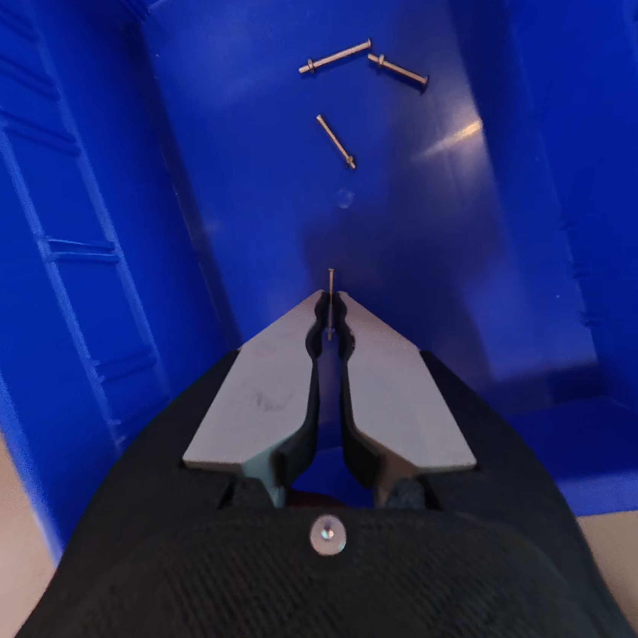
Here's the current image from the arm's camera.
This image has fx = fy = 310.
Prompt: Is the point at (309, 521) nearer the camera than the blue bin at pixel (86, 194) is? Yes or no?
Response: yes

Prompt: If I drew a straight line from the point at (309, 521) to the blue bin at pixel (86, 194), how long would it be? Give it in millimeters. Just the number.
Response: 152

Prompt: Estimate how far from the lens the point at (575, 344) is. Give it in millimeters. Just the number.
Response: 141

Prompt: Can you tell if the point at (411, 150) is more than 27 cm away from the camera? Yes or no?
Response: no

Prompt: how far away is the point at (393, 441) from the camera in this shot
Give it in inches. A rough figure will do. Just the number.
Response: 3

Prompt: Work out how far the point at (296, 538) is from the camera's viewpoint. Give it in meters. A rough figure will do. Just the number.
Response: 0.05

